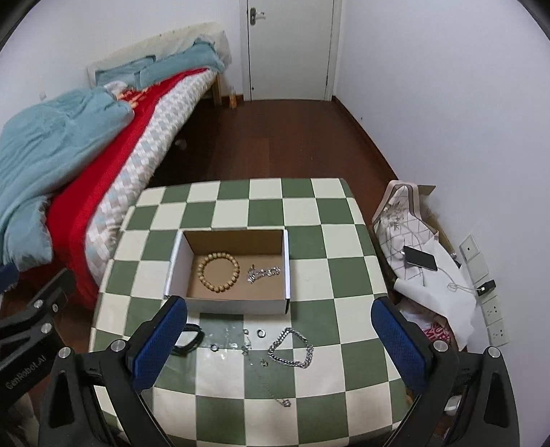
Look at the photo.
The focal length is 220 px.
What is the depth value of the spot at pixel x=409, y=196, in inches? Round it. 30 inches
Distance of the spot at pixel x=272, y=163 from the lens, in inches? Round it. 53 inches
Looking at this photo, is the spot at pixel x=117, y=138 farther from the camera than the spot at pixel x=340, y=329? yes
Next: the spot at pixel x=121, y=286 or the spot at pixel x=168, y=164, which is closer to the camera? the spot at pixel x=121, y=286
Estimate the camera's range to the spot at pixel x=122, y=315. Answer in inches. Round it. 13 inches
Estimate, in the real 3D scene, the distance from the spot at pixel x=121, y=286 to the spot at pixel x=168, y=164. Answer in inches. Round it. 48 inches
